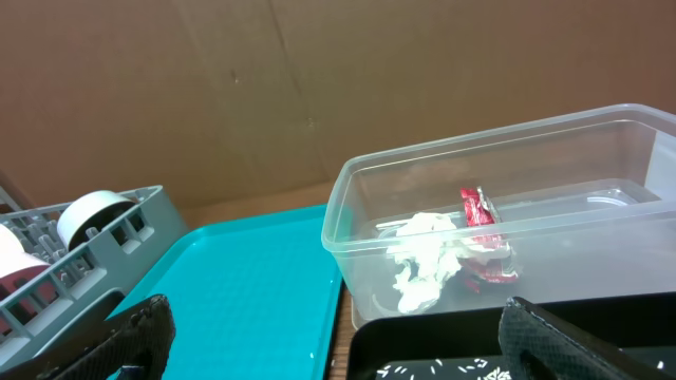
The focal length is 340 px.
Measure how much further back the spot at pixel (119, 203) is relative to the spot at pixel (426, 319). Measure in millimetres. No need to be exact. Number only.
275
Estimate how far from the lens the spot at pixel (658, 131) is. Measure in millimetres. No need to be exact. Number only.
323
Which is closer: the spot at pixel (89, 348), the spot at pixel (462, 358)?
spot at pixel (89, 348)
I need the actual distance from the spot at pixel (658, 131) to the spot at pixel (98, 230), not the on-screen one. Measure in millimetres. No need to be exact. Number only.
703
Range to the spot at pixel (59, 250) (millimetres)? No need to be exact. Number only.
562
